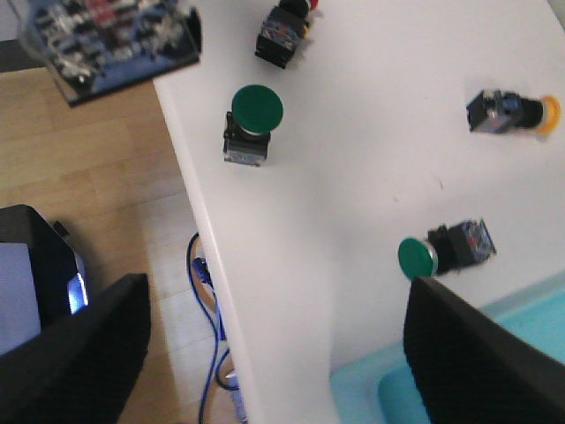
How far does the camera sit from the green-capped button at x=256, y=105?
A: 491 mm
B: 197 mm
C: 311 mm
C: 311 mm
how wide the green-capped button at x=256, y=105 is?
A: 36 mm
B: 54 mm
A: 36 mm
